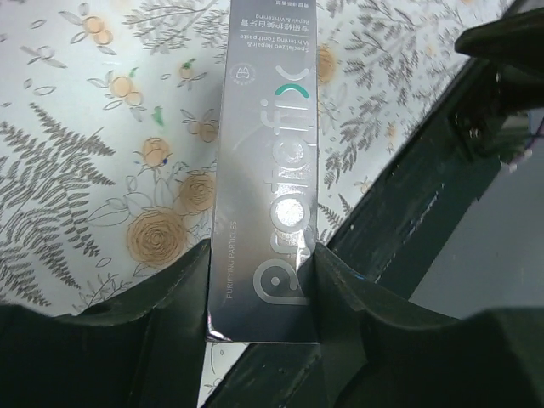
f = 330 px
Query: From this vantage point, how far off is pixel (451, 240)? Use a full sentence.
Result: Looking through the camera, pixel (451, 240) is about 0.382m away.
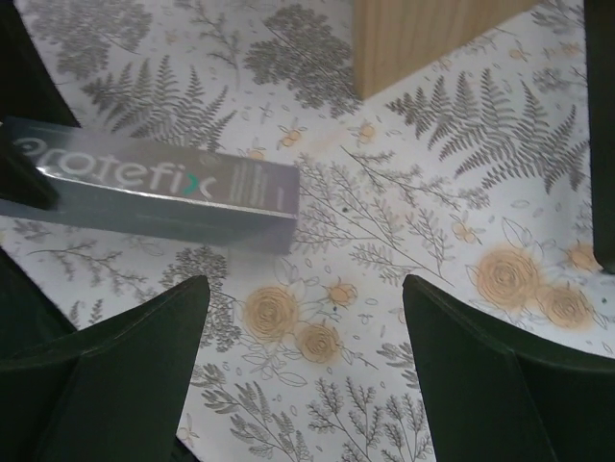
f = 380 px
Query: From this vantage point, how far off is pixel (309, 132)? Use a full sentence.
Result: Looking through the camera, pixel (309, 132) is about 0.315m away.
